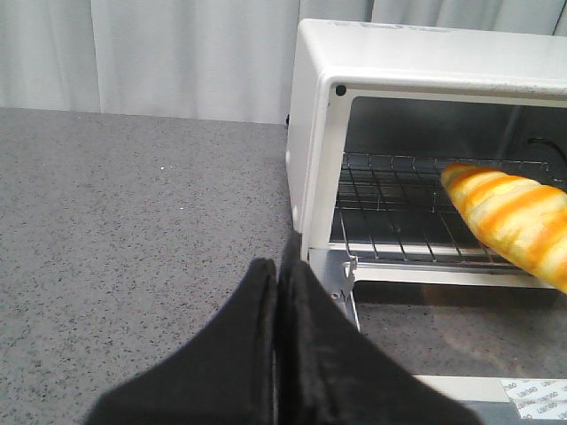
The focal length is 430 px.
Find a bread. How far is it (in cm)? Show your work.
Location: (514, 222)
Edge pixels: (494, 251), (535, 180)
Apparent size = √((535 − 494)² + (251 − 180)²) = 82 px
Actual size ≈ 6.7 cm
Depth = focal length × actual size / apparent size = 430 × 6.7 / 82 = 35.1 cm
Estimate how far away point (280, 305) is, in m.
0.112
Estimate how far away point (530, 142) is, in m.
0.525
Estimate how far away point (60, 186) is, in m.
0.529
